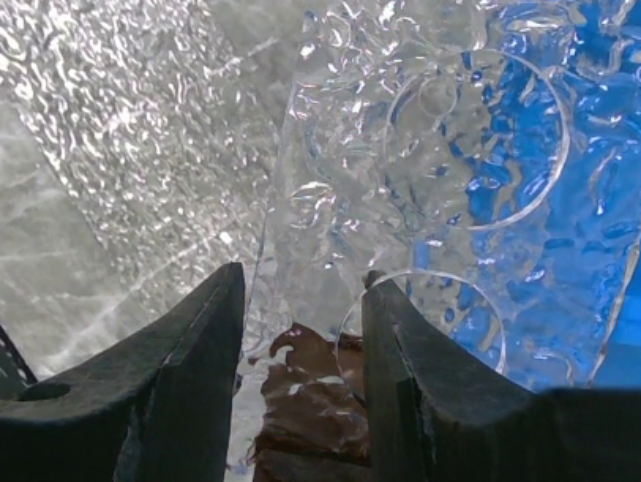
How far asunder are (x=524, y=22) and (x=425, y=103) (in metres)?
0.031

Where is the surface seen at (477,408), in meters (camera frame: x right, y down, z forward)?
(0.017, 0.018, 0.070)

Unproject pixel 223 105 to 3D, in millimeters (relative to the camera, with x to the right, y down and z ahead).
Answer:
(-54, -76, 342)

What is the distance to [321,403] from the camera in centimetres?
13.9

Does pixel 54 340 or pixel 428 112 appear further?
pixel 54 340

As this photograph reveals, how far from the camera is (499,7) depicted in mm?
151

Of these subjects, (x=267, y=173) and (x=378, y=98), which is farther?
(x=267, y=173)

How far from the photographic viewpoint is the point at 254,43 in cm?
33.8

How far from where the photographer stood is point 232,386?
132 millimetres

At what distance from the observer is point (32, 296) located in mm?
349

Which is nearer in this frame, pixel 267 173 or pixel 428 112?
pixel 428 112

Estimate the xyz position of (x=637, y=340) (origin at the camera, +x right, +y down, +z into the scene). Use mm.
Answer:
(141, 44, 276)

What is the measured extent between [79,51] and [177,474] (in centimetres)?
29.5

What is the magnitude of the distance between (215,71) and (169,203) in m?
0.077

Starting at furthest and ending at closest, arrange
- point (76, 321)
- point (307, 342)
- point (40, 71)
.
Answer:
point (76, 321) > point (40, 71) > point (307, 342)

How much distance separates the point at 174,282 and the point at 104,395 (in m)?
0.289

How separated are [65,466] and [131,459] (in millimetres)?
17

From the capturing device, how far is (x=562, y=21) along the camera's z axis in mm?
148

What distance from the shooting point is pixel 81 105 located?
33.2 centimetres

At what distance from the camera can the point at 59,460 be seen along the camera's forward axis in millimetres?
50

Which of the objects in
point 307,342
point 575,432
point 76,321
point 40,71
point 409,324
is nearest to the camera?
point 575,432

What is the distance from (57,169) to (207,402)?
26.9 centimetres

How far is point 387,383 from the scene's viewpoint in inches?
3.54
